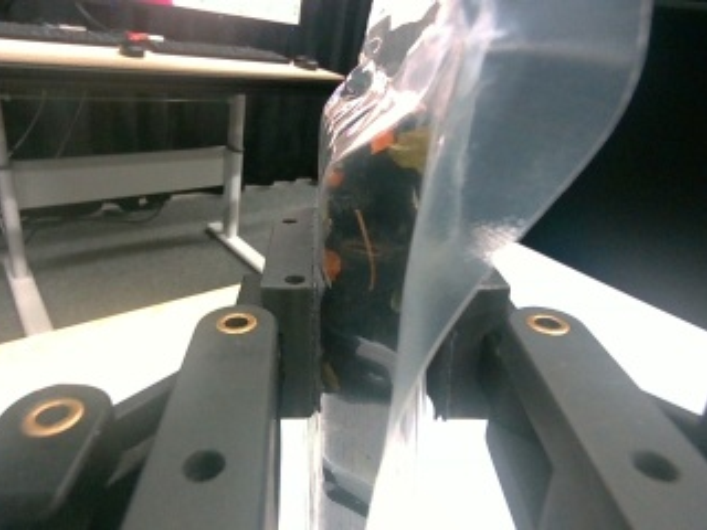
Is the spot at pixel 650,73 nearer the camera than the spot at pixel 602,367, or is it the reverse?
Answer:
Depth-wise, of the spot at pixel 650,73 and the spot at pixel 602,367, the nearer is the spot at pixel 602,367.
From the camera, how far is the spot at pixel 328,76?
Answer:
The distance between the lens and the spot at pixel 328,76 is 51.8 in.
From the camera's viewpoint, is the spot at pixel 34,38 closer in than the spot at pixel 551,367?
Answer:
no
In three-dimensional space, how far apart are the spot at pixel 650,73 and the spot at pixel 513,411?
Answer:
A straight line from the spot at pixel 650,73 to the spot at pixel 513,411 would be 48.1 in long.
How far does the camera sit from the spot at pixel 248,157?
Answer:
The spot at pixel 248,157 lies at roughly 92.4 in from the camera.
How far off is the spot at pixel 513,411 from whoever took this picture?
Answer:
The spot at pixel 513,411 appears at a camera distance of 2.9 in.
